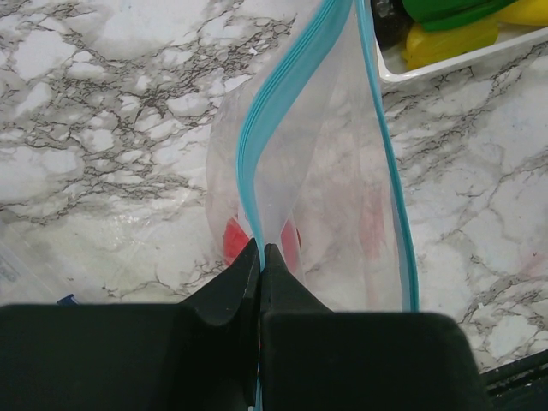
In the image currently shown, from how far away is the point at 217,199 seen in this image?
0.335 metres

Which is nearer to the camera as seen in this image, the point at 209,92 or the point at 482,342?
the point at 209,92

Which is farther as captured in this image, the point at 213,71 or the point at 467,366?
the point at 213,71

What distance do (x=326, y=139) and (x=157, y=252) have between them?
210 millimetres

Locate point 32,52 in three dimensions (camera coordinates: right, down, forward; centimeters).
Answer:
(-23.3, -15.0, 31.7)

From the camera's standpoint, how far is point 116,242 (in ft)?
1.082

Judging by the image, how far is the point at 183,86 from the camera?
32.9cm

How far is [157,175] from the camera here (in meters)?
0.330

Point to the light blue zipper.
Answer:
[292, 85]

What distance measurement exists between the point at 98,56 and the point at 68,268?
20.9 centimetres

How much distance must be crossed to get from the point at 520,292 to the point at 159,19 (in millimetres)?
472

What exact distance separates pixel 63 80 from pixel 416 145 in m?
0.357

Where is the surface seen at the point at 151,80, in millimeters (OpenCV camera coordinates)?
(-123, -126, 326)

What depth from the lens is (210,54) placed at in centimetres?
32.9

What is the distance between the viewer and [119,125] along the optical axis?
32.6 cm

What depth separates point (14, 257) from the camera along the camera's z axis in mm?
323

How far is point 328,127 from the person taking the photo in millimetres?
359

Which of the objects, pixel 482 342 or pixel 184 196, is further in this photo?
pixel 482 342

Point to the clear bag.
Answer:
(342, 188)
